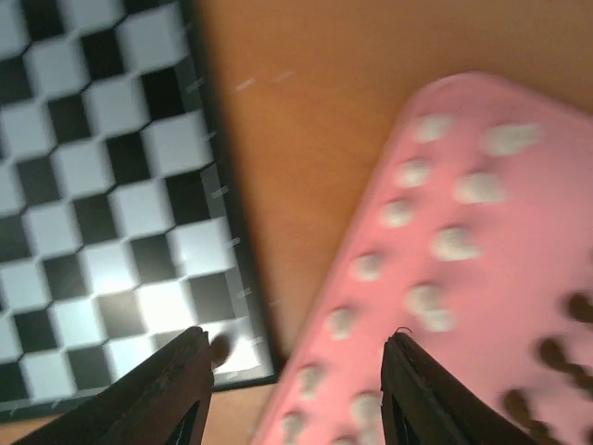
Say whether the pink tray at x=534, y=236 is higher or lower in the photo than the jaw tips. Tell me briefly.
In the photo, the pink tray at x=534, y=236 appears higher than the jaw tips.
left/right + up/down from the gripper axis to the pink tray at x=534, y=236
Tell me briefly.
Shift 139 mm to the right and 30 mm down.
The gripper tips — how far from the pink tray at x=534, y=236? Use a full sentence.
The pink tray at x=534, y=236 is located 187 mm from the end effector's fingertips.
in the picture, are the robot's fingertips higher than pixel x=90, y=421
Yes.
